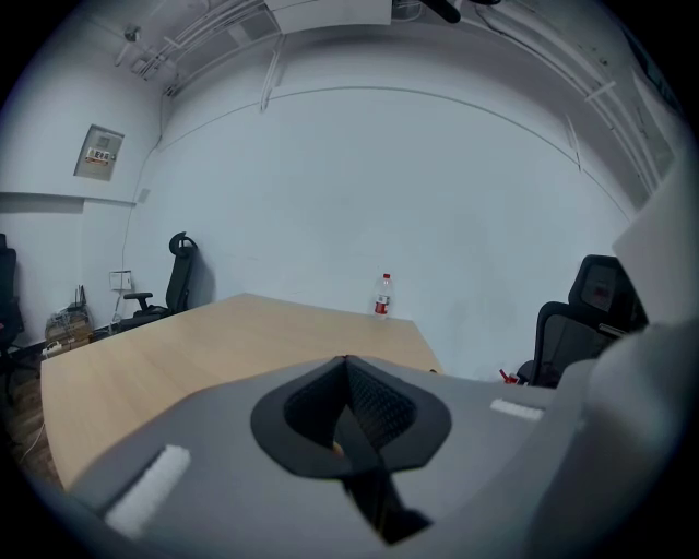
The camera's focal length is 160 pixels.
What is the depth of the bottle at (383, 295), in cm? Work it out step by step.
Actual size ≈ 21.7 cm
Edge pixels: (378, 317), (389, 274)
Apparent size = √((389 − 378)² + (317 − 274)²) = 44 px
Depth = focal length × actual size / apparent size = 160 × 21.7 / 44 = 78.9 cm
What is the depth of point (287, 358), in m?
0.420
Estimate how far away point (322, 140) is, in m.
0.779
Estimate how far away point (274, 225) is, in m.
0.868
